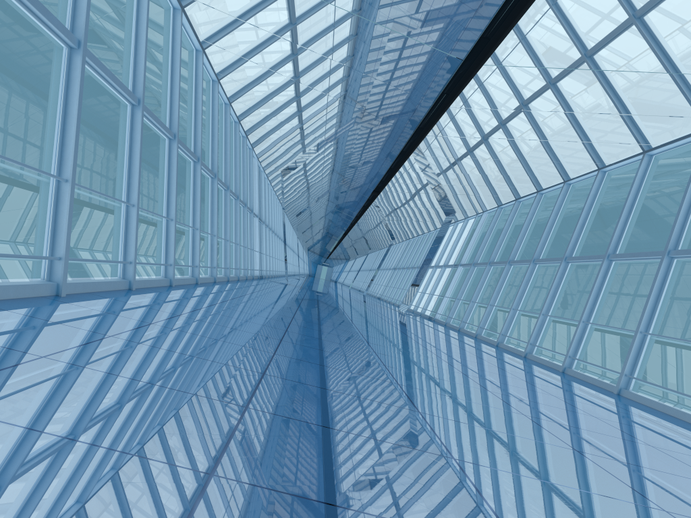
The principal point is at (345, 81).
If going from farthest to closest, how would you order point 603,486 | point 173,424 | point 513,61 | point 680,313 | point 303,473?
point 680,313 > point 513,61 > point 603,486 > point 173,424 > point 303,473

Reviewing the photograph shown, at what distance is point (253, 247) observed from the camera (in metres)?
20.3

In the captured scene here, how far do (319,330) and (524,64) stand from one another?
4.28 metres

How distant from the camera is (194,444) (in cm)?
205

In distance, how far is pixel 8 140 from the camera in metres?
33.0

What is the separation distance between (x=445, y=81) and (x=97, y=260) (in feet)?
16.0

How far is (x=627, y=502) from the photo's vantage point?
8.75 ft

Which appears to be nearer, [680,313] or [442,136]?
[442,136]

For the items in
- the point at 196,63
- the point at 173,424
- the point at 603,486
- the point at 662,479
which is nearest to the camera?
the point at 173,424

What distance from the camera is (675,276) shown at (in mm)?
33118

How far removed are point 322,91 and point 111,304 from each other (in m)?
6.43

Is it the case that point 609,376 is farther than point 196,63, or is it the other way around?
point 609,376

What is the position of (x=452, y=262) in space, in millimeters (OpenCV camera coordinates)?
(4293, 7268, 22934)

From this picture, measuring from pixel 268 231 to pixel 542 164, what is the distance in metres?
13.0

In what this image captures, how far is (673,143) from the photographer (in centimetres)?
1084

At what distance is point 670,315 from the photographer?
3196cm

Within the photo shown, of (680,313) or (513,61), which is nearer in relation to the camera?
(513,61)

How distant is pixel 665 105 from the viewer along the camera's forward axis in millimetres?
8661

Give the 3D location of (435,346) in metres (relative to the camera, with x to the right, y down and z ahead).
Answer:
(1.47, 4.32, 9.30)

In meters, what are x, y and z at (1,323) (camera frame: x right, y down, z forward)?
(-1.96, 1.39, 3.27)

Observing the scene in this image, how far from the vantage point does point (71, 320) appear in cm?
390

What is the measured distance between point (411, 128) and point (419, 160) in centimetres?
281

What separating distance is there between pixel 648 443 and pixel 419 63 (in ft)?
15.7
